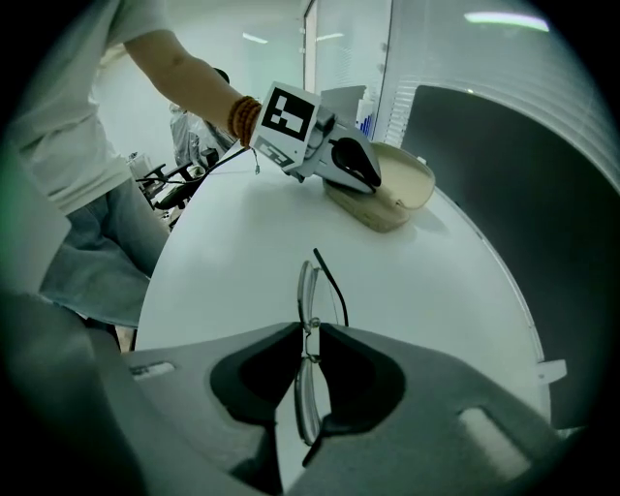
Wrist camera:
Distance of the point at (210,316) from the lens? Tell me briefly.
The estimated depth of the point at (210,316) from the camera is 12.7 cm.
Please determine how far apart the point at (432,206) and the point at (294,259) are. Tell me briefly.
A string stretched from the point at (432,206) to the point at (294,259) would measure 31.3 cm.
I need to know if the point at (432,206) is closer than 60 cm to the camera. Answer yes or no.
Yes
